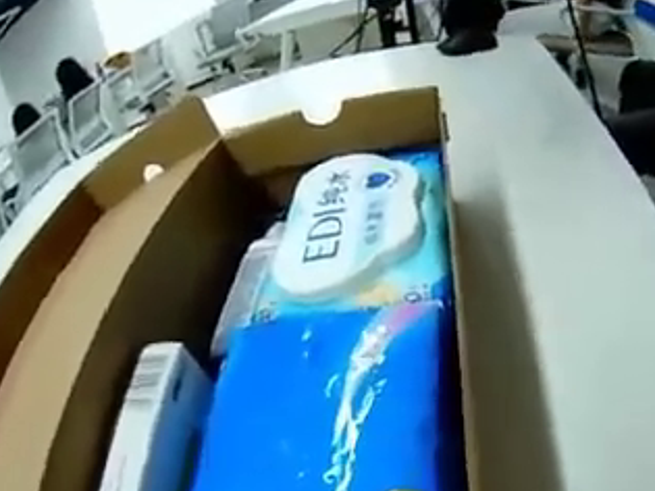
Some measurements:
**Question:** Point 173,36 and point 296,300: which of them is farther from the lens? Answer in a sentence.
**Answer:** My answer is point 173,36.

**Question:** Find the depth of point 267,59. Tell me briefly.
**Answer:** Around 3.42 m.

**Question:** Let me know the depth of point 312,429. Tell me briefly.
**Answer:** 0.14 m, roughly.

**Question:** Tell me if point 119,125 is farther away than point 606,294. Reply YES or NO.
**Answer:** YES

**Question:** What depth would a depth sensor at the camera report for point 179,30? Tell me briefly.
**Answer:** 3.62 m, roughly.

